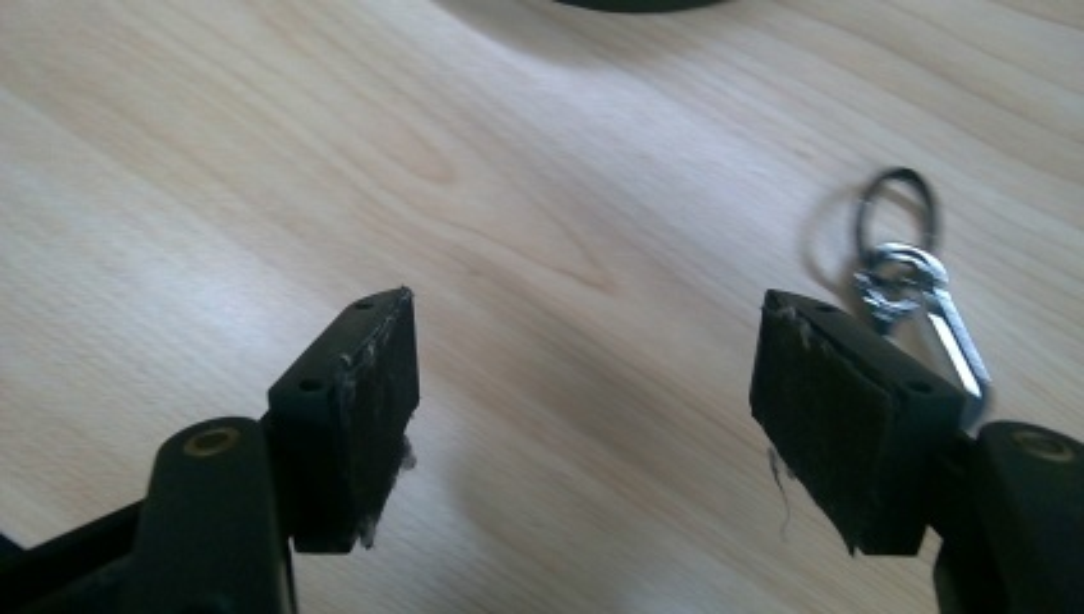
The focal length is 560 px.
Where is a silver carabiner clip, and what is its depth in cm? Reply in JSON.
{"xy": [901, 290], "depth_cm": 13.9}
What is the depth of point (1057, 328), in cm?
13.9
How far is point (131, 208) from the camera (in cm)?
14.2
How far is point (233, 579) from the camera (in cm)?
4.7
